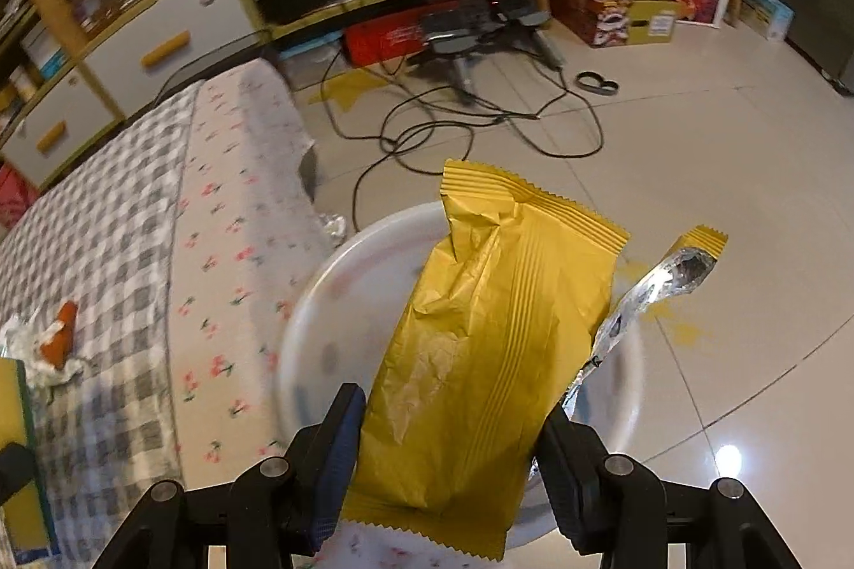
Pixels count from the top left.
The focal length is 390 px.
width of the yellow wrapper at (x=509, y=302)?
~49 mm.

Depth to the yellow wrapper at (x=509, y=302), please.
~107 mm.

